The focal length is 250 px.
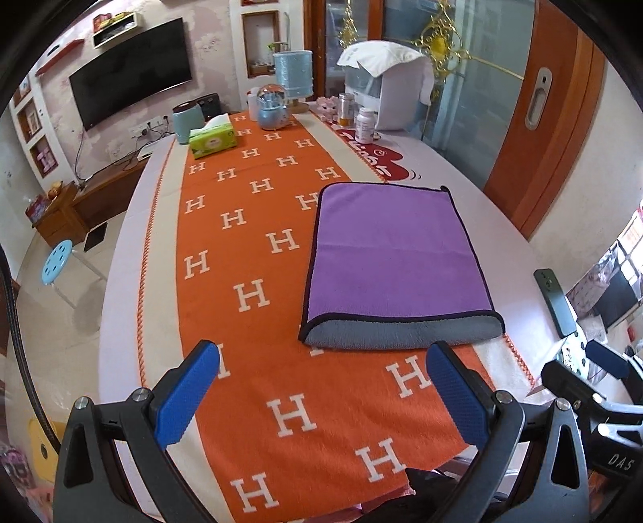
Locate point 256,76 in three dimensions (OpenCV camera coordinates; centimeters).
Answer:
(-53.4, -165.6, 155.3)

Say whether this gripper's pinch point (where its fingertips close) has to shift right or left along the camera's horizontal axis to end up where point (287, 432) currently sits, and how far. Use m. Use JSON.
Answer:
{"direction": "left", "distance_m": 0.037}

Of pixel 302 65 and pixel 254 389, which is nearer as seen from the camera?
pixel 254 389

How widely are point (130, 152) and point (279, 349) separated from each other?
2.479 meters

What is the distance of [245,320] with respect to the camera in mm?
324

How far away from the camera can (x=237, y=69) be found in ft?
4.700

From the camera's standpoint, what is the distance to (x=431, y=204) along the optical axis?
46.3 cm

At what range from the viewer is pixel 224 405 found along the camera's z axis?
0.255 meters

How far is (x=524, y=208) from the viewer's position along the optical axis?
1.352ft

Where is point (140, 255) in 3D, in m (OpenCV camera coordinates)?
(-0.353, -0.033, 0.394)

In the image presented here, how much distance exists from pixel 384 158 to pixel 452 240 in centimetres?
30.3

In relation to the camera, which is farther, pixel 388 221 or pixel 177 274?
pixel 388 221

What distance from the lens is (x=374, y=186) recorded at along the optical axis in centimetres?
49.0

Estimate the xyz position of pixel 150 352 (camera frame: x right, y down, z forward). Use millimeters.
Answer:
(-249, 117, 287)

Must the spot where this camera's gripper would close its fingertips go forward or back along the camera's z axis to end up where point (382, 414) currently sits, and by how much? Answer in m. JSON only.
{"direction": "forward", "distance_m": 0.120}

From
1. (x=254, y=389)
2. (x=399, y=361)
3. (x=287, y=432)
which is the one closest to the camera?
(x=287, y=432)

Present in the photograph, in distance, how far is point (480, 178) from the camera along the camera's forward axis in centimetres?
58.2

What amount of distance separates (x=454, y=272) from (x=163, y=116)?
240.8 centimetres

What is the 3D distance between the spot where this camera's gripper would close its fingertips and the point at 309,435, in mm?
186

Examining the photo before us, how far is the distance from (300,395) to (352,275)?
0.603 feet

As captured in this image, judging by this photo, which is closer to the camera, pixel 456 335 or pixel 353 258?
pixel 456 335

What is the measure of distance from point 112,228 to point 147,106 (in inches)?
44.05

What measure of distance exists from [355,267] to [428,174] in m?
0.370

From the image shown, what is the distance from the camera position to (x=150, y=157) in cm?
65.4

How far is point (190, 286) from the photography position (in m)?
0.355

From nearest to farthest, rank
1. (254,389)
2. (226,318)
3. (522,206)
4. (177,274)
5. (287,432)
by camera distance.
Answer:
(287,432)
(254,389)
(226,318)
(177,274)
(522,206)

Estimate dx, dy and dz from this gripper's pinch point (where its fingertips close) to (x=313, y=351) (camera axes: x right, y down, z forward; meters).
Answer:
(-0.008, 0.064, 0.169)
